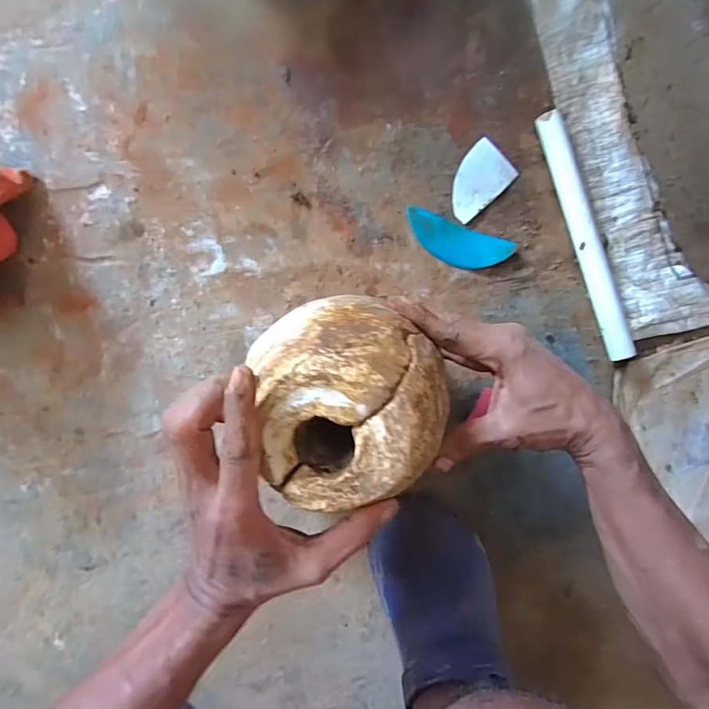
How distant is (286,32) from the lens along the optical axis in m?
0.48

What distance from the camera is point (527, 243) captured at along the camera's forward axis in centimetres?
49.1

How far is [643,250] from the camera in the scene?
1.594 feet

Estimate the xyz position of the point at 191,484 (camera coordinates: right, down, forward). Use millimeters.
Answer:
(-93, 74, 281)

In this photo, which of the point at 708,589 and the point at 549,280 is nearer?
the point at 708,589

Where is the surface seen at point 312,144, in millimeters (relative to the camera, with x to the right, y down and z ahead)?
(-43, -219, 488)

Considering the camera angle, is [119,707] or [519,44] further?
[519,44]

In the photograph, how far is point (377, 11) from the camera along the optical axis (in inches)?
18.88

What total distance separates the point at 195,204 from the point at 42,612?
43.5 cm

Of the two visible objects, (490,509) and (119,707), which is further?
(490,509)

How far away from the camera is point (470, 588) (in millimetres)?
453

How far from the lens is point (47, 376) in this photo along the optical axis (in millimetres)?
497

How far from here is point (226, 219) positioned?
490mm

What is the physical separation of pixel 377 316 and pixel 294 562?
161 millimetres

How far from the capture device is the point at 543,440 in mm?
329

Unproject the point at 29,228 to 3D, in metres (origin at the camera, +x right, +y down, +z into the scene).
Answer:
(-0.324, -0.127, 0.492)

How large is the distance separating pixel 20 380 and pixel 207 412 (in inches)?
13.35

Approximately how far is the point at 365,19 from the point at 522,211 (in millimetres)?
258

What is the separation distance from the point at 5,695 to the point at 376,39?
2.498ft

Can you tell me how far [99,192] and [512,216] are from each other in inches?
16.76

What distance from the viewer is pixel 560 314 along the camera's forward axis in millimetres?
499
